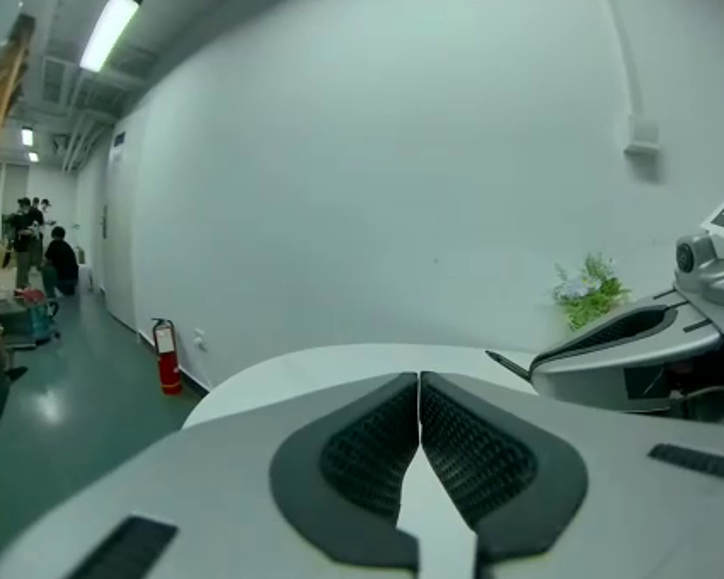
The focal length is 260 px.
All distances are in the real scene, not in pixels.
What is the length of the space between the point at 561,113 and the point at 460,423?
2.502ft

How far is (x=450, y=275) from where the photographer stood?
0.669 meters

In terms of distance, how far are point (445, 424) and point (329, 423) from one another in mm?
42

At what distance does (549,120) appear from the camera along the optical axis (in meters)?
0.454

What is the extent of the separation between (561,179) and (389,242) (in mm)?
504

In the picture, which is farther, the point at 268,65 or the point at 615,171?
the point at 268,65

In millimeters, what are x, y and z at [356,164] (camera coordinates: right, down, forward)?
(-26, -390, 755)

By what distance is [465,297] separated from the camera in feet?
2.161

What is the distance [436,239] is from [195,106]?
1678 mm

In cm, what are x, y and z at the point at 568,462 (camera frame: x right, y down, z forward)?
(4.2, 4.1, 4.1)

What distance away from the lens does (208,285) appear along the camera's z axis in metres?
1.289

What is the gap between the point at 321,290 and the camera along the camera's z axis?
2.962ft

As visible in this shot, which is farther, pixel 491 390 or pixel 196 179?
pixel 196 179

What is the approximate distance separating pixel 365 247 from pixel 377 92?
1.658ft

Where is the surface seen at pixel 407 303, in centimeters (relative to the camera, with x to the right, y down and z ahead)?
(13.2, 4.4, 74.8)

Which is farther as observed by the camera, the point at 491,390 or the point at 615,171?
the point at 615,171

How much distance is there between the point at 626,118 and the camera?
33.3 cm

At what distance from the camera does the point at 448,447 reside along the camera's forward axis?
0.279ft

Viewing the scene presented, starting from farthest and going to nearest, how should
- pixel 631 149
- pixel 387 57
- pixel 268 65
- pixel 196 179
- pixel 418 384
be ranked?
pixel 196 179 > pixel 268 65 > pixel 387 57 > pixel 631 149 > pixel 418 384

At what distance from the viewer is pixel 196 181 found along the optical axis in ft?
4.128

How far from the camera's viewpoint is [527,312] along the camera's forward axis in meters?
0.582

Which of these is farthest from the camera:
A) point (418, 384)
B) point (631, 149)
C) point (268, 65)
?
point (268, 65)

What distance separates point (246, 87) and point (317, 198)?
0.776 m
